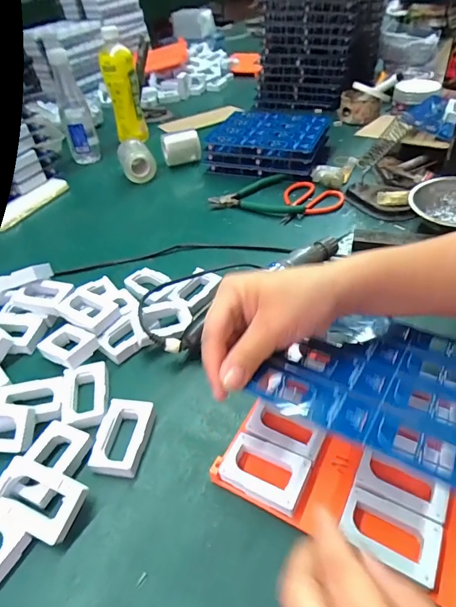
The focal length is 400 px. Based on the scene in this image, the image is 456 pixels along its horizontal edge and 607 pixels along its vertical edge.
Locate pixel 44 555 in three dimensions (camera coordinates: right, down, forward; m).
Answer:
(-0.129, 0.177, 0.280)

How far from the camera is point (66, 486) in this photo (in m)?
0.290

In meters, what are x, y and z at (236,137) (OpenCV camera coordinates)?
(0.015, -0.294, 0.705)

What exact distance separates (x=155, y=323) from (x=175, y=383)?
72 millimetres

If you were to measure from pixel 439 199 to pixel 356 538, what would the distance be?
48.3cm

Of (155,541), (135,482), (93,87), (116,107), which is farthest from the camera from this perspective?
(93,87)

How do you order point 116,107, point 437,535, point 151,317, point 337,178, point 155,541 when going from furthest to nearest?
point 116,107 > point 337,178 > point 151,317 > point 155,541 > point 437,535

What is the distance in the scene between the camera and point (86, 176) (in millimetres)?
772

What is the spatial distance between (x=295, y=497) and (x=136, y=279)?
0.315 meters

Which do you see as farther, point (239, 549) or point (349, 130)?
point (349, 130)

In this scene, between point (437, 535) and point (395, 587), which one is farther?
point (437, 535)

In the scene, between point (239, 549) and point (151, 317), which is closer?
point (239, 549)

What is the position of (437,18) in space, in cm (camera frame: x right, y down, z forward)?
(76.9, -104.9, 147.1)

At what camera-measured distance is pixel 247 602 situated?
250mm

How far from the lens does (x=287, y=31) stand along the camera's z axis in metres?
0.871

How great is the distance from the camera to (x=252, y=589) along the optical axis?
255 millimetres

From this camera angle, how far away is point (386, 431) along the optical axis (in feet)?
0.791

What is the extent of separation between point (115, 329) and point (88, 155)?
0.534 meters

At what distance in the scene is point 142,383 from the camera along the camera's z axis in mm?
392

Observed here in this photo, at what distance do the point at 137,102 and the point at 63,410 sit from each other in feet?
2.330

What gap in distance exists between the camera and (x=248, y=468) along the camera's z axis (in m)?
0.315

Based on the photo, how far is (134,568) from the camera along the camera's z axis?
27.0cm

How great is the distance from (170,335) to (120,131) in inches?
24.54
